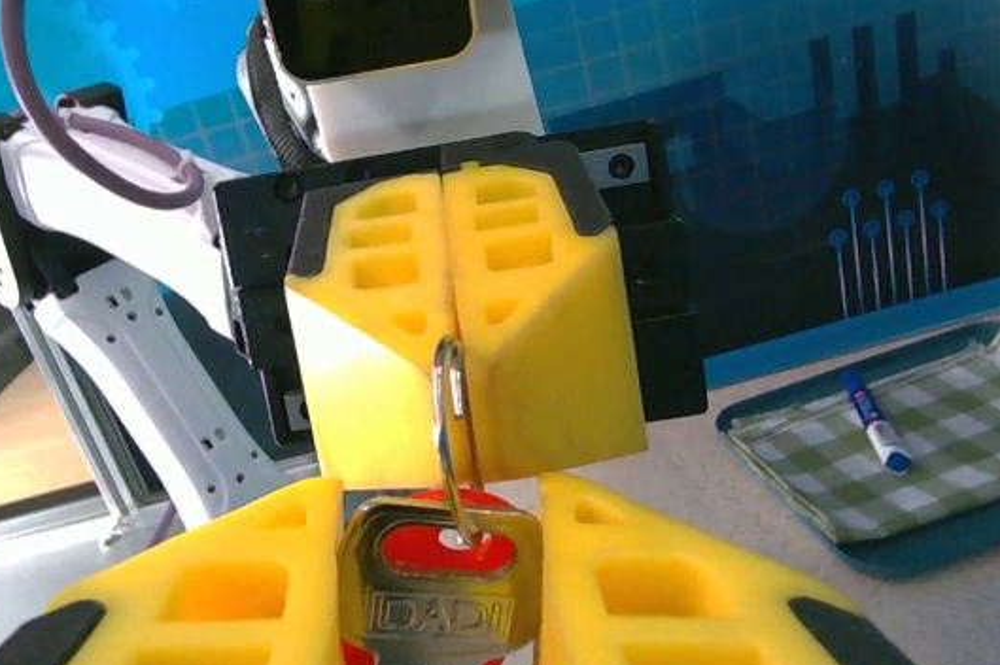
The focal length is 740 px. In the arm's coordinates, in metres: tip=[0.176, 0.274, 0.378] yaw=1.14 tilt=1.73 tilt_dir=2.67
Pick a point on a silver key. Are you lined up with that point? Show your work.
Silver key: at (437, 609)
Where the gripper would land if lowered straight down: (440, 520)
Offset right in the picture ≈ -0.001 m
Offset up in the picture ≈ -0.013 m
Picture right, in the arm's axes = (cos(yaw), sin(yaw)) = (cos(1.14), sin(1.14)) = (0.418, 0.909)
Picture up, in the arm's axes = (-sin(yaw), cos(yaw)) = (-0.909, 0.418)
Move = offset right · picture right + offset up · picture up = -0.001 · (0.418, 0.909) + (-0.013) · (-0.909, 0.418) = (0.011, -0.006) m
New position = tip + move = (0.176, 0.274) + (0.011, -0.006) = (0.187, 0.268) m
Distance to move = √(0.011² + (-0.006)²) = 0.013 m
Lined up (within 0.02 m)? 0.013 < 0.02, so yes
